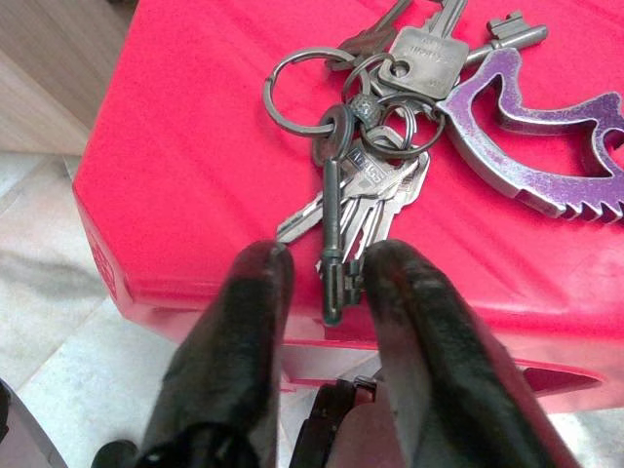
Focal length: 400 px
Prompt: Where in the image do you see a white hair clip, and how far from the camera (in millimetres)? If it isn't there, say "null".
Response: null

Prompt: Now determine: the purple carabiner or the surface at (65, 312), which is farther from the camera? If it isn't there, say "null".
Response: the surface at (65, 312)

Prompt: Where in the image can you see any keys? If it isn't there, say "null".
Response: (390, 145)

